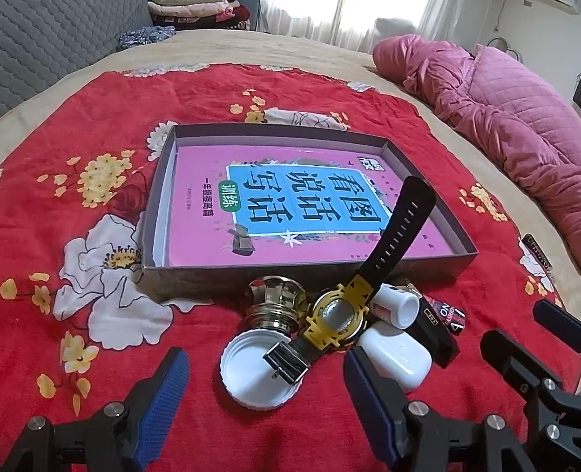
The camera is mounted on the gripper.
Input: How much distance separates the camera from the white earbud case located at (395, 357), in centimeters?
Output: Approximately 17.9 cm.
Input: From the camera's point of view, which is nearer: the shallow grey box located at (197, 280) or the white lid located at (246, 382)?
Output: The white lid is in front.
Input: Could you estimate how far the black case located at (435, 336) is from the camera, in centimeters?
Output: The depth is 20.0 cm.
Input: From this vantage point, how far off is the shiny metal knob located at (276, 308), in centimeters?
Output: Estimated at 18.1 cm.
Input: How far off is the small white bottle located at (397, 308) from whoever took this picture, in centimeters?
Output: Approximately 18.8 cm.
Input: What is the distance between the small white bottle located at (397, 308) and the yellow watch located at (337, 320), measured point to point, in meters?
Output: Roughly 0.045 m.
